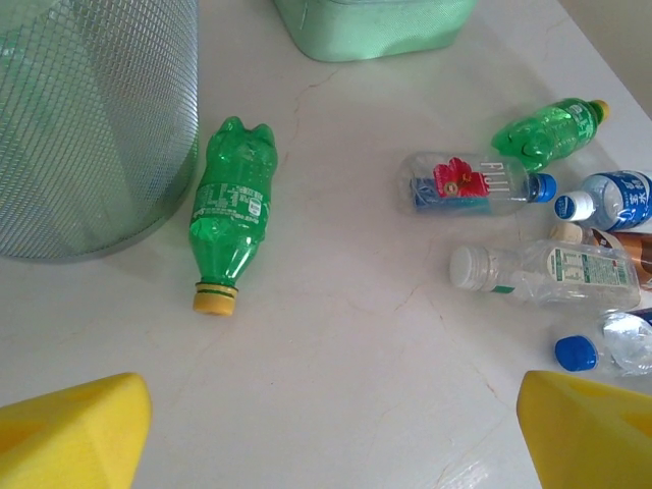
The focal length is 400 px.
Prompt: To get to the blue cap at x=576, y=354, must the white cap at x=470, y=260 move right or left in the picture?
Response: Right

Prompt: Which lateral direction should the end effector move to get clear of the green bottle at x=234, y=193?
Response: Right

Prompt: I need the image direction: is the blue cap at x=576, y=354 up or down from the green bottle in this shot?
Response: Down

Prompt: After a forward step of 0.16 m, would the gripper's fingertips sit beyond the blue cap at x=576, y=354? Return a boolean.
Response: False

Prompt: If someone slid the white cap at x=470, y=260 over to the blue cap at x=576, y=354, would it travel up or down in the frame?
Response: Down

